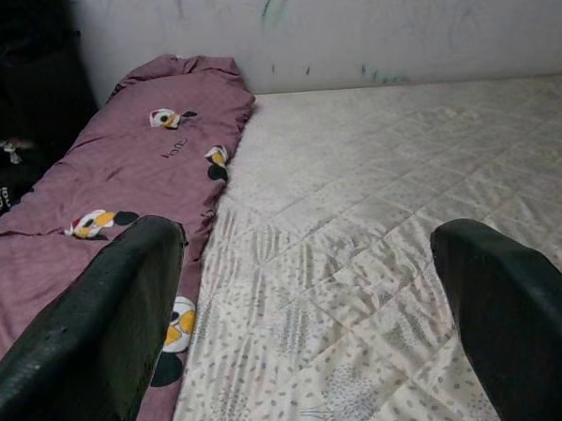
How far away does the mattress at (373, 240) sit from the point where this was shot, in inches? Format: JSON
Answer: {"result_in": 26}
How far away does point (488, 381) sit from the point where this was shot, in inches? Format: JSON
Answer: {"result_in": 3}
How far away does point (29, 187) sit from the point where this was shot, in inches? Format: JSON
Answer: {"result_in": 46}
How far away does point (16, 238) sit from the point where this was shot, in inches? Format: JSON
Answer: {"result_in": 30}
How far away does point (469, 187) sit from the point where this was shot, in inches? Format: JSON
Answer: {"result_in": 30}
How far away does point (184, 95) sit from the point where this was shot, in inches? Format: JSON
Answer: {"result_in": 46}
